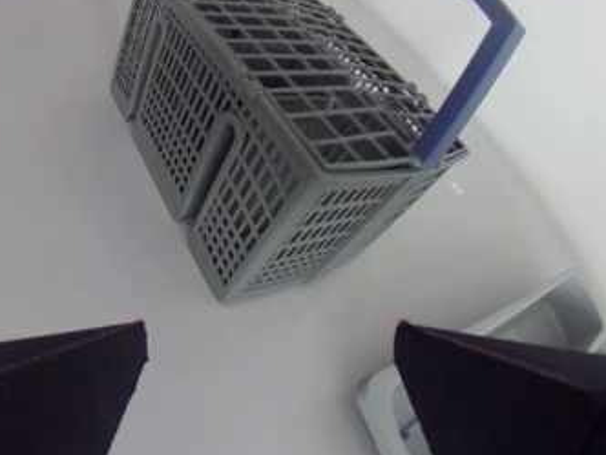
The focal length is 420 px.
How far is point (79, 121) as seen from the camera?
0.882 ft

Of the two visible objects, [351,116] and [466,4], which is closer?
[351,116]

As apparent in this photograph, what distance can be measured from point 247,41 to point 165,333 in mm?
163

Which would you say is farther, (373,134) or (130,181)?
(130,181)

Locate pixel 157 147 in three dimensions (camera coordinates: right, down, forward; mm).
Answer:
(-95, -53, 259)

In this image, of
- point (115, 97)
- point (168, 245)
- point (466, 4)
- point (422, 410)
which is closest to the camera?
point (422, 410)

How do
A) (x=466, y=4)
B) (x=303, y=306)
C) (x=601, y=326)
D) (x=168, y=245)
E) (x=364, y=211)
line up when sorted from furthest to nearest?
1. (x=466, y=4)
2. (x=601, y=326)
3. (x=303, y=306)
4. (x=168, y=245)
5. (x=364, y=211)

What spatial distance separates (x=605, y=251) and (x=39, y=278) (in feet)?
2.493

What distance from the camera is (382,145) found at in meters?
0.196

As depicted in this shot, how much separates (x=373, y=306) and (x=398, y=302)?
0.090ft

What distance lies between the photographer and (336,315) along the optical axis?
0.919ft

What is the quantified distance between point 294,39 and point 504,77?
0.614 meters

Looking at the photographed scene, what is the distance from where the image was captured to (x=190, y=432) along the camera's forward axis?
0.609 ft

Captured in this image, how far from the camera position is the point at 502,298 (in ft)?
1.321

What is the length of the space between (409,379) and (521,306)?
269 millimetres

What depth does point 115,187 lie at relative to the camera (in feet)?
0.829

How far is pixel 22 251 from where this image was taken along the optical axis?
19.4 centimetres

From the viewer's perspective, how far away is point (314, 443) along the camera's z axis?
21.4cm

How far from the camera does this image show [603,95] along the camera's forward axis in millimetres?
538

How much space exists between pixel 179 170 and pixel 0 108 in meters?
0.156

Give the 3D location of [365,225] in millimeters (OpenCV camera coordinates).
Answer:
(35, -1, 230)

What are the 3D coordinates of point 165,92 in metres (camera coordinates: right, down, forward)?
(-0.085, -0.084, 0.238)

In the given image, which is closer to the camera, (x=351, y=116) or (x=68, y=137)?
(x=351, y=116)
